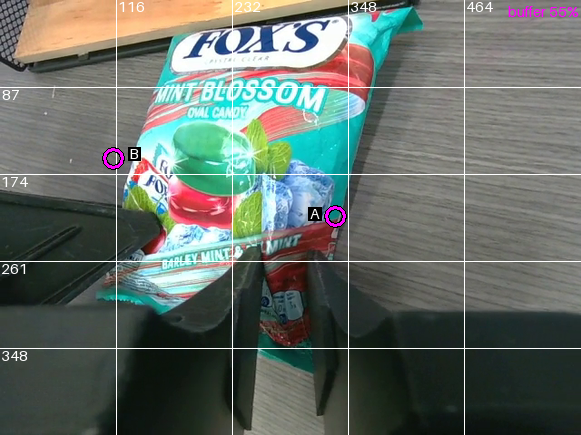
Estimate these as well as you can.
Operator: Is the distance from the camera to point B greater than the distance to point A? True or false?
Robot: true
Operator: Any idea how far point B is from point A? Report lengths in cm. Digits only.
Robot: 15.8
